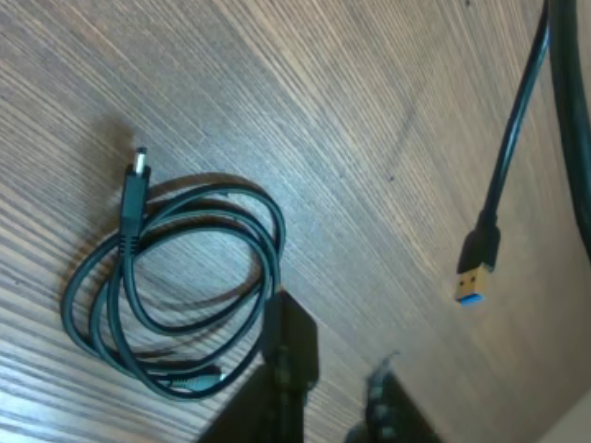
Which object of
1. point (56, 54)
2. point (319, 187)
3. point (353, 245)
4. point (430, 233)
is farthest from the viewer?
point (430, 233)

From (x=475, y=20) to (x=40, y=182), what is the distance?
257mm

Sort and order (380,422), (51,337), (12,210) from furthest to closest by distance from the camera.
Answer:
(51,337) → (12,210) → (380,422)

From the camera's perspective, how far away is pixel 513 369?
634mm

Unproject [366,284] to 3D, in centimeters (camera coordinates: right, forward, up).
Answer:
(5.5, 40.3, -4.8)

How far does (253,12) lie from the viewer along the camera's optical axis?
0.815ft

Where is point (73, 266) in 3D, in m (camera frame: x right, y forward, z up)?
(-0.112, 0.277, -0.023)

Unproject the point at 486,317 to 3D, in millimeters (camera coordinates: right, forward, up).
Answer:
(193, 528, -97)

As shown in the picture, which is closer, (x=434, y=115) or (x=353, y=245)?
(x=434, y=115)

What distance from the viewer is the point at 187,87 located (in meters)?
0.253

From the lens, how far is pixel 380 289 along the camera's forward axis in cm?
41.5

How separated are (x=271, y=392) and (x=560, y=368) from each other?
76.2cm

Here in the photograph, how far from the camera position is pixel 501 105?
36.8cm

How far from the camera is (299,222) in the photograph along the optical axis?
335 millimetres

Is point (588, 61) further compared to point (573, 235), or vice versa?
point (573, 235)

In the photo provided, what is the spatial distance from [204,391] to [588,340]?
59.7cm

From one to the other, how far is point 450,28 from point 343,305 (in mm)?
210

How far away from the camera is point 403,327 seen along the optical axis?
46.2cm

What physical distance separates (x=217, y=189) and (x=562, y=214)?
36.2cm

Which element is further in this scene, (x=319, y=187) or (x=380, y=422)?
(x=319, y=187)

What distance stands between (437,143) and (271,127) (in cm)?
13.0

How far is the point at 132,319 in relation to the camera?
0.312m

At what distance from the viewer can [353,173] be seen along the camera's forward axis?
0.334 metres
